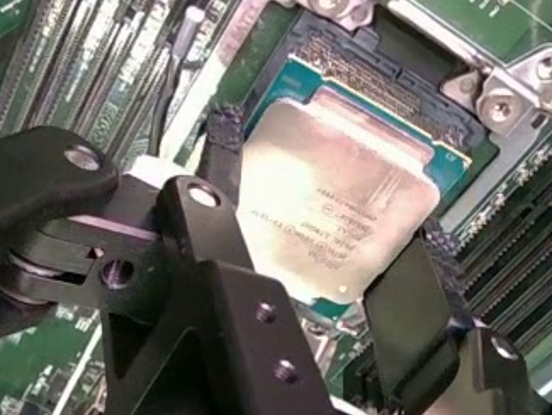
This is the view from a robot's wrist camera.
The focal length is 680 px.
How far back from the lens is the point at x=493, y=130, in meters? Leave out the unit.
0.156
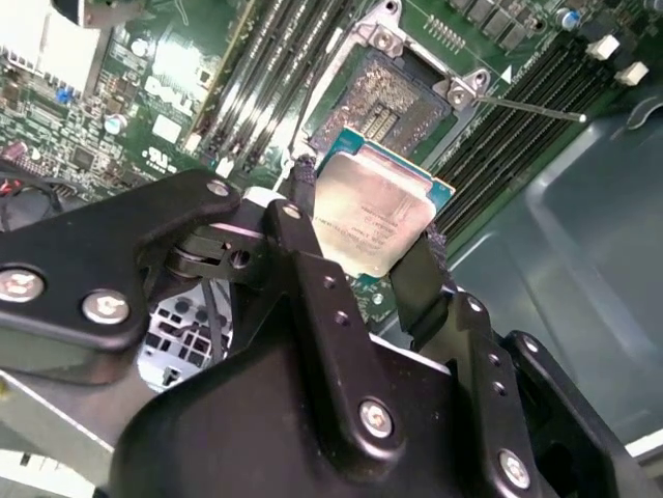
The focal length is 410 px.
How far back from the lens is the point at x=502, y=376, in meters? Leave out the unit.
0.089
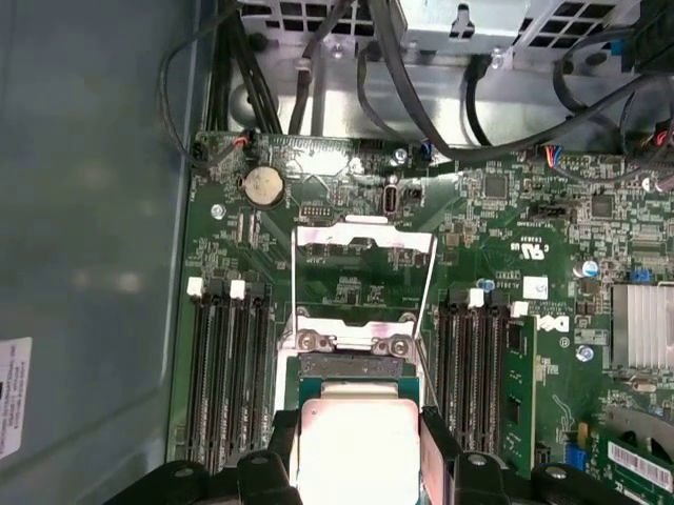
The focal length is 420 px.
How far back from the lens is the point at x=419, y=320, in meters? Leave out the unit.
0.210
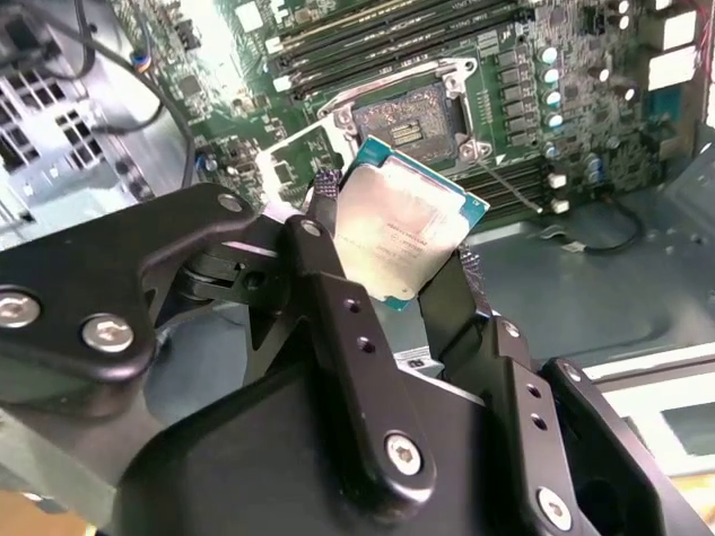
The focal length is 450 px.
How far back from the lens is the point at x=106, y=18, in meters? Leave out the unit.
0.270
